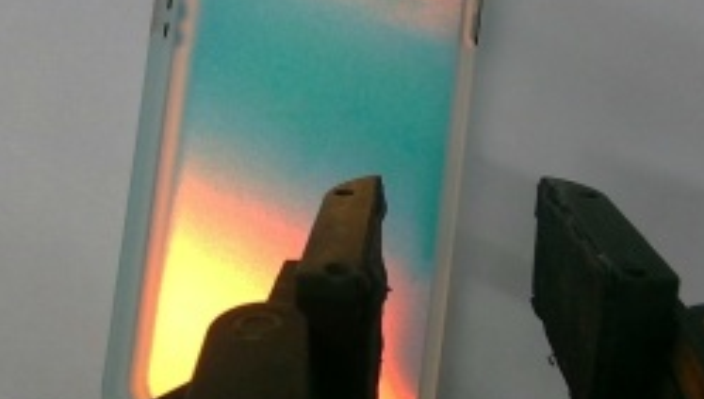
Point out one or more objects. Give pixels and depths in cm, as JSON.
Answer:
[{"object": "case", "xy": [306, 63], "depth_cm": 14.3}]

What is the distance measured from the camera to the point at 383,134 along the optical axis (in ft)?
0.455

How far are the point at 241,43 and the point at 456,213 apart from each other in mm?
64

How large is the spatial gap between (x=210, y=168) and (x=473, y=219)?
0.062 m

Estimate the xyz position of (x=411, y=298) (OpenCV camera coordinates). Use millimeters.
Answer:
(13, 22, 136)

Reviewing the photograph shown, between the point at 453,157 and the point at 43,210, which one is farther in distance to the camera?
the point at 43,210

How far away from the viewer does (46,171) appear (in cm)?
15.6

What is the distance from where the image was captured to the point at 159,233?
0.489 ft

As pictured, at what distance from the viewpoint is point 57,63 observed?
156 mm

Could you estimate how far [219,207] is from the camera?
0.479ft

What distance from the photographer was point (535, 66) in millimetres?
132

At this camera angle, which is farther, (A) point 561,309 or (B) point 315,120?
(B) point 315,120

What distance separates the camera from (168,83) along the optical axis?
0.492 ft

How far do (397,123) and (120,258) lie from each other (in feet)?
0.240

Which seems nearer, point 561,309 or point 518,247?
point 561,309

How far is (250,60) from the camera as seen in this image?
0.478ft

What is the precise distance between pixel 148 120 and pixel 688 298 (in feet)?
0.421

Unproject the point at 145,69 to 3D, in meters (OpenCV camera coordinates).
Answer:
(-0.049, -0.031, 0.151)
